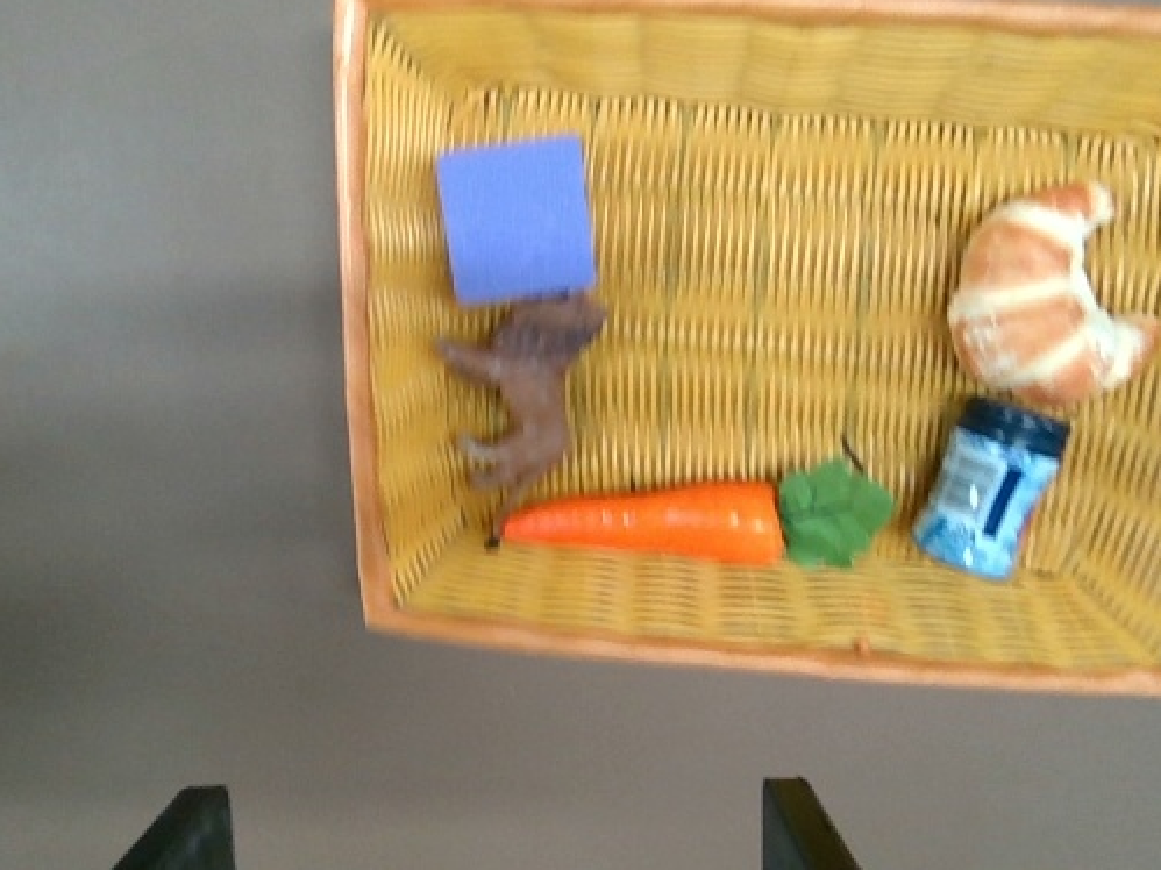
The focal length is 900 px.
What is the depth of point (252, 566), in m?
0.485
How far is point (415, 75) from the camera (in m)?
0.381
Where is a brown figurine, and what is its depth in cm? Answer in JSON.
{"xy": [543, 336], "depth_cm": 41.3}
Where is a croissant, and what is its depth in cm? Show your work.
Location: (1029, 324)
Opposite edges: (1005, 203), (1081, 398)
Apparent size = √((1081 - 1005)² + (398 - 203)²) = 209 px
Actual size ≈ 9.2 cm
Distance = focal length × actual size / apparent size = 900 × 9.2 / 209 = 39.6 cm
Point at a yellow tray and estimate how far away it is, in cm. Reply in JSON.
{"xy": [801, 150], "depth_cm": 41.3}
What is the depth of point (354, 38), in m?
0.349
